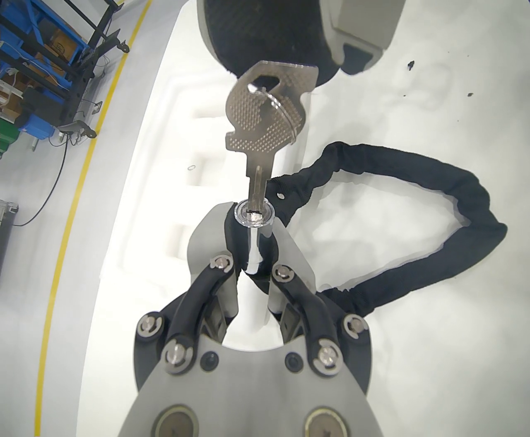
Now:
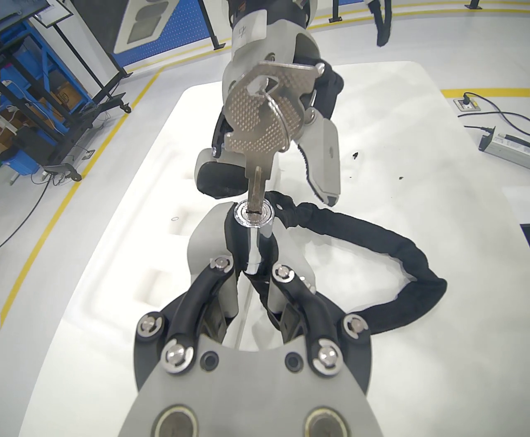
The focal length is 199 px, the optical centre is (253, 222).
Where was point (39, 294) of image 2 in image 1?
[85, 248]
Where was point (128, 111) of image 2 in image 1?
[126, 50]
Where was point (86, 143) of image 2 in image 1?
[92, 95]
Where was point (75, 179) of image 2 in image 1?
[91, 136]
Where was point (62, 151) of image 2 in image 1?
[71, 108]
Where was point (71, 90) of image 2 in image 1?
[64, 38]
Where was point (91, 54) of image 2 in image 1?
out of view
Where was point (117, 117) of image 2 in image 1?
[116, 60]
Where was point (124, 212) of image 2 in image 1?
[137, 165]
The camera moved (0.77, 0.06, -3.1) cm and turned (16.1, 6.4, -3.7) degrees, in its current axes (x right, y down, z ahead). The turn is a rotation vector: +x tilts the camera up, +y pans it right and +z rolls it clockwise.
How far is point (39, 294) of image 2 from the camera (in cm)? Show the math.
Match in image 1: (85, 248)
Lens distortion: too large to triangulate
Estimated depth ≈ 112.1 cm
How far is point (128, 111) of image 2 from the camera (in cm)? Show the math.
Match in image 1: (126, 50)
Lens distortion: too large to triangulate
Estimated depth ≈ 206.6 cm
